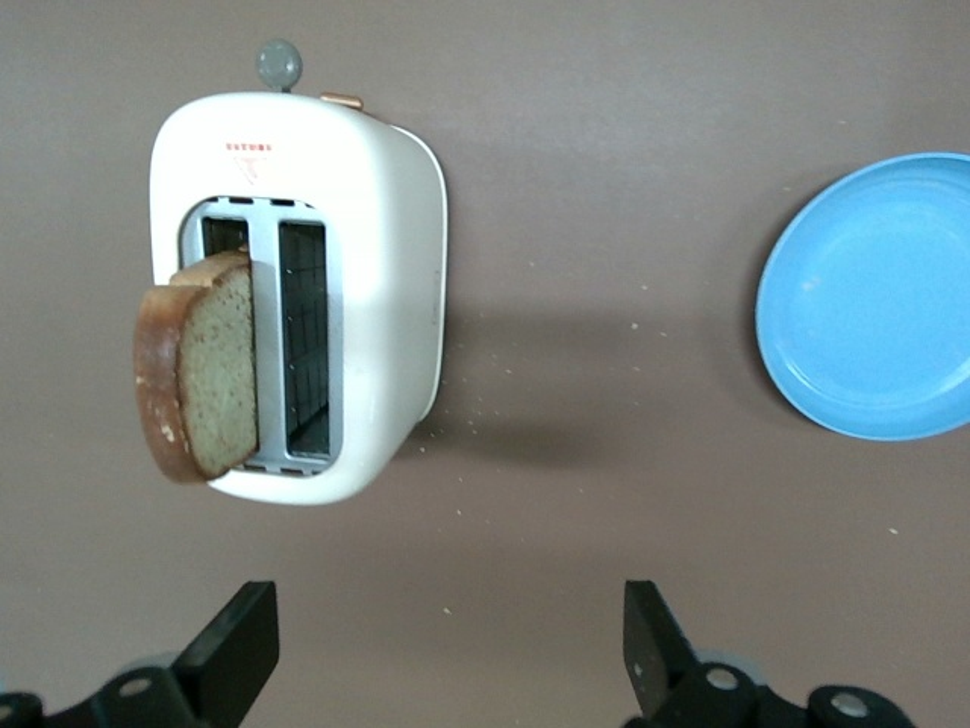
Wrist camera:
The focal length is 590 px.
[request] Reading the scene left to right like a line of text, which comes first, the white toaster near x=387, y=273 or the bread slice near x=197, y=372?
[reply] the bread slice
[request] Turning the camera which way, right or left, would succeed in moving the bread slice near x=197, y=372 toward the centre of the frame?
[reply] left
